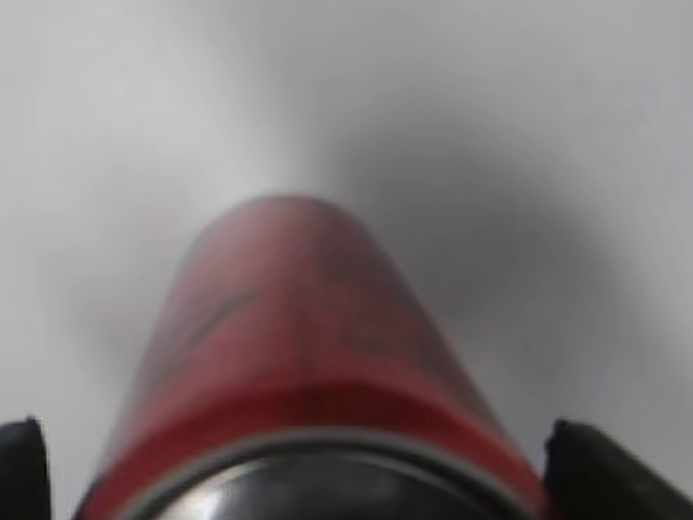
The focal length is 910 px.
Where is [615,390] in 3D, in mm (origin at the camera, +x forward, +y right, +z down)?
(233, 66, 32)

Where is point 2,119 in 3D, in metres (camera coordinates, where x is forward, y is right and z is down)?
(0.203, -0.078, -0.032)

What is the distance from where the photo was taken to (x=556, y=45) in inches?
8.31

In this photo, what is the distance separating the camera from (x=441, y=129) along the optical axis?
0.214 metres

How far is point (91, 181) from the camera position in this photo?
20.8cm

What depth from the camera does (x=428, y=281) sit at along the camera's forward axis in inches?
8.72

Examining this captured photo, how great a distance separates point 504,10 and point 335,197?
5.7 cm

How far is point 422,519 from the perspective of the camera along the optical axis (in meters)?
0.089

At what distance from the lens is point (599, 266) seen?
0.226 metres

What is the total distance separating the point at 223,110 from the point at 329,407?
0.128 meters

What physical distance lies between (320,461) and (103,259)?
137 mm

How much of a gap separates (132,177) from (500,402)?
0.346ft

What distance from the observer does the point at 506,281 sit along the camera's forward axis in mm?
223

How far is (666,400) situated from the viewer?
23.5 centimetres
